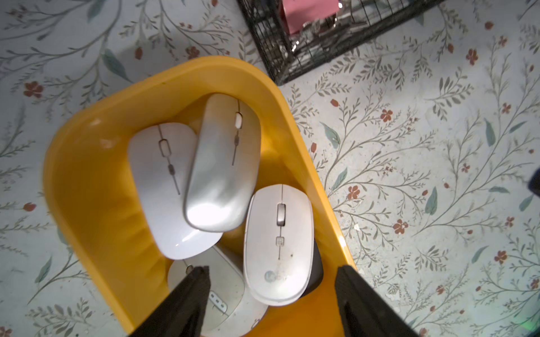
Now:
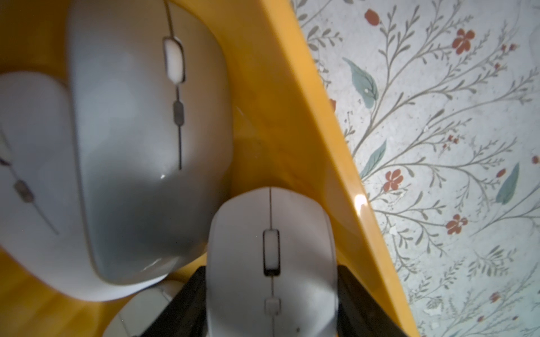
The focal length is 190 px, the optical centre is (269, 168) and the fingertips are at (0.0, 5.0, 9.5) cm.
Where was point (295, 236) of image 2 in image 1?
[293, 209]
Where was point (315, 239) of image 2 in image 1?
[301, 210]
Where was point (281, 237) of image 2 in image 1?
[286, 208]
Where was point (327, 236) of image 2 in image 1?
[309, 212]
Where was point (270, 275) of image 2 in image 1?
[280, 225]
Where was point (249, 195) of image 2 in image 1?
[268, 188]
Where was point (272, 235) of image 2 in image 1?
[282, 206]
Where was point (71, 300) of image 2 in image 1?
[157, 250]
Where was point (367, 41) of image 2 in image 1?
[332, 114]
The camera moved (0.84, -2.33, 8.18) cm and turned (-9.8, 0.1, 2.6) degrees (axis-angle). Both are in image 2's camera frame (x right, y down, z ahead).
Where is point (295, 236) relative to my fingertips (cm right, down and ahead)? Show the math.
Match in image 1: (293, 209)
Lens distortion: small
Without the rotation = (293, 209) rotated by (9.8, -0.1, -2.6) degrees = (293, 175)
Shift in y = 175 - 236 = -61 px
Pixels from centre = 175 - 168 = 7 px
Depth = (focal length * move down - pixels from centre * move ahead) / shift = (190 * (-2.33) - 7 * 8.18) / (-61) = (-442.7 - 57.26) / (-61) = -499.96 / (-61) = 8.2 cm
Right of the camera = (x - centre x) * depth / focal length = (295 - 269) * 8.2 / 190 = 1.1 cm
Down from the camera = (y - centre y) * depth / focal length = (236 - 168) * 8.2 / 190 = 2.9 cm
From the fingertips = (right, down, depth) - fingertips = (1.1, 2.9, 8.2) - (0.0, 5.0, 9.5) = (1.1, -2.1, -1.3) cm
Between the fingers? no
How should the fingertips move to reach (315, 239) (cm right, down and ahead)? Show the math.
Match in image 1: (301, 210)
Lens distortion: small
Without the rotation = (301, 210) rotated by (9.8, -0.1, -2.6) degrees = (301, 175)
Shift in y = 175 - 239 = -64 px
Pixels from centre = 175 - 168 = 7 px
Depth = (focal length * move down - pixels from centre * move ahead) / shift = (190 * (-2.33) - 7 * 8.18) / (-64) = (-442.7 - 57.26) / (-64) = -499.96 / (-64) = 7.8 cm
Right of the camera ≈ 1.9 cm
Down from the camera ≈ 2.7 cm
From the fingertips = (right, down, depth) - fingertips = (1.9, 2.7, 7.8) - (0.0, 5.0, 9.5) = (1.9, -2.3, -1.7) cm
Between the fingers? no
